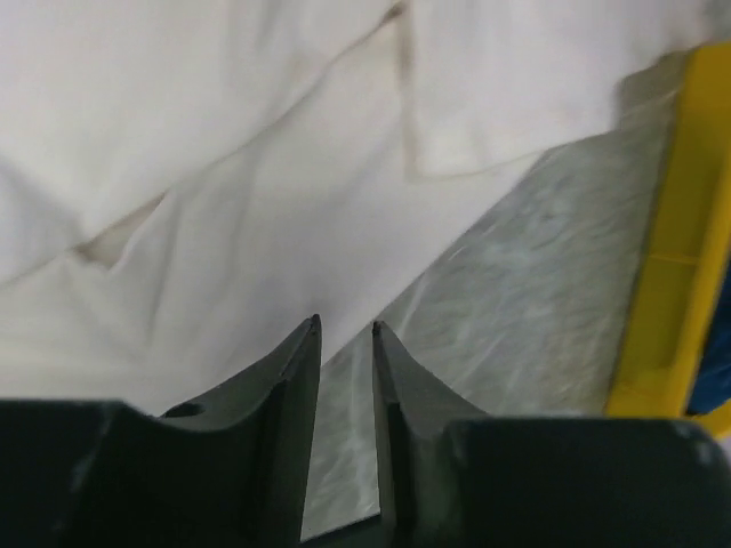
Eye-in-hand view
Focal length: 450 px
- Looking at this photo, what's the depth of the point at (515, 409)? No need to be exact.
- 33 cm
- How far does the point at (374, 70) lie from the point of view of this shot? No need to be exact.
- 20 cm
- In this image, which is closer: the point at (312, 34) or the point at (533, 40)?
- The point at (312, 34)
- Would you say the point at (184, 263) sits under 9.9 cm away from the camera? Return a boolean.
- False
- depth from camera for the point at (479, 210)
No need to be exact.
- 26 cm
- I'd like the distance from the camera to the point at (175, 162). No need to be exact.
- 17 cm
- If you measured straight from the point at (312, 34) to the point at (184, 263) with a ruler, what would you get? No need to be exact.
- 11 cm
